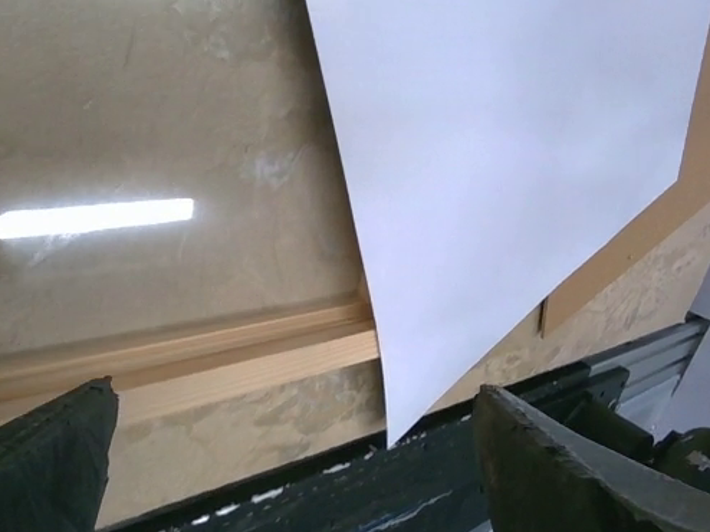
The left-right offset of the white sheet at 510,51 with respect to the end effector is 84 millimetres right.
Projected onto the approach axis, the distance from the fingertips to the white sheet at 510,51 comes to 165 millimetres.
